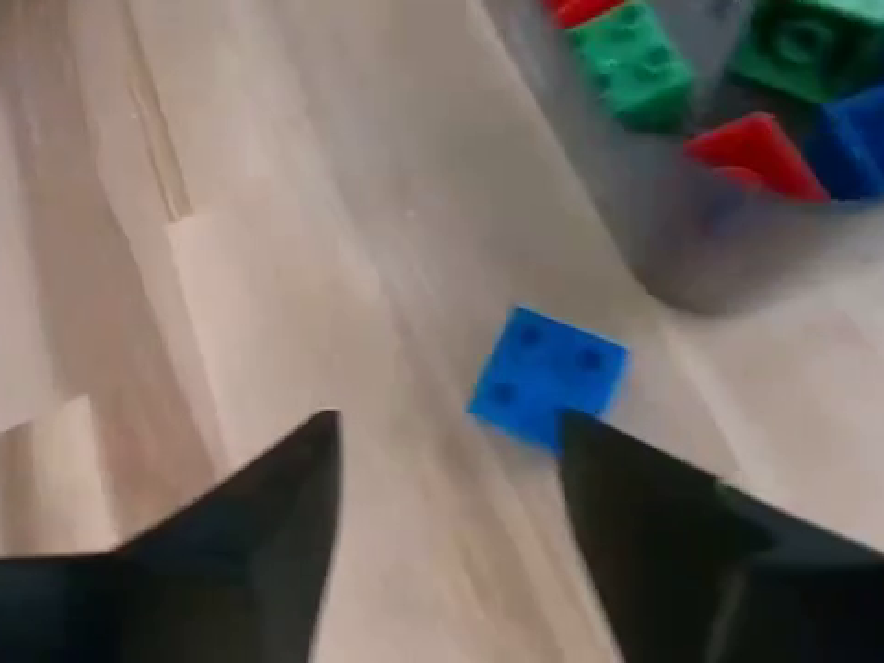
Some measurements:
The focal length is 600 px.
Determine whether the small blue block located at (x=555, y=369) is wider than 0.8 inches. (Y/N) Y
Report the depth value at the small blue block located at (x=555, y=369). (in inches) 6.3 inches
